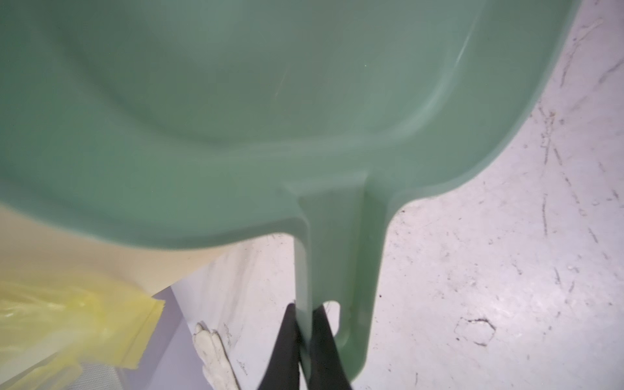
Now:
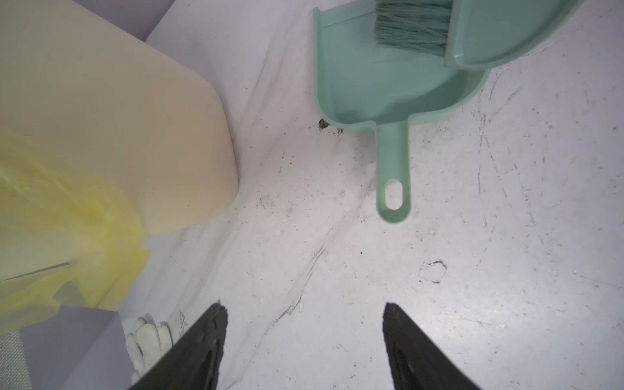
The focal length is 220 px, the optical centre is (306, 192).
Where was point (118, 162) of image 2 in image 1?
[100, 246]
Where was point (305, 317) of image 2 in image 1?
hidden
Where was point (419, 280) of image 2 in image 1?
[457, 338]
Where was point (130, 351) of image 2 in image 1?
[196, 349]
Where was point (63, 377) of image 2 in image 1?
[152, 368]
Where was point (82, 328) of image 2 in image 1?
[160, 329]
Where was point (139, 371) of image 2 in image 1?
[206, 366]
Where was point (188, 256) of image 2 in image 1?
[221, 277]
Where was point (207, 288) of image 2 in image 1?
[240, 308]
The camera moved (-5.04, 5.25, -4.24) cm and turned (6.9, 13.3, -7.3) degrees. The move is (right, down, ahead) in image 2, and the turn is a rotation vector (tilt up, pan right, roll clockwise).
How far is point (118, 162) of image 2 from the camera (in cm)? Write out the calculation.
Match in image 1: (100, 246)
Lens distortion: small
Corrected for the turn = (100, 246) rotated by (-6.9, -13.3, 7.3) degrees = (-48, 257)
Parallax in x = -48 - 118 = -166 px
Pixels from centre = -48 - 306 = -354 px
Depth = (focal length × move right - pixels from centre × move ahead) / parallax = (220 × (-5.04) - (-354) × (-4.24)) / (-166) = (-1108.8 - 1500.96) / (-166) = -2609.76 / (-166) = 15.7 cm
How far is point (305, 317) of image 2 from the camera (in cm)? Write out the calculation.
Match in image 1: hidden, so can't triangulate
Depth ≈ 26.1 cm
